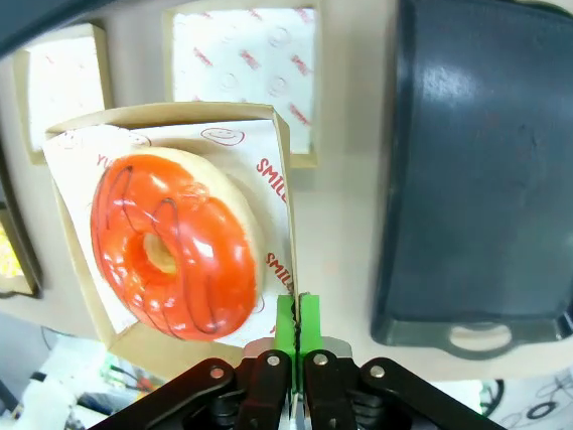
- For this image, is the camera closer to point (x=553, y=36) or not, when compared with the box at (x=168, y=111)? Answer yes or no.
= No
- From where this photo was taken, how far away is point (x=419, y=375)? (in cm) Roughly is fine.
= 45
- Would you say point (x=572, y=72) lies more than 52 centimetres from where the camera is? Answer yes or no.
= No
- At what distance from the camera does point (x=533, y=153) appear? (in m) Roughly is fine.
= 0.29
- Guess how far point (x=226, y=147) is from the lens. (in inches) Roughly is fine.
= 5
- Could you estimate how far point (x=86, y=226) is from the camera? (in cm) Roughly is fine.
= 17
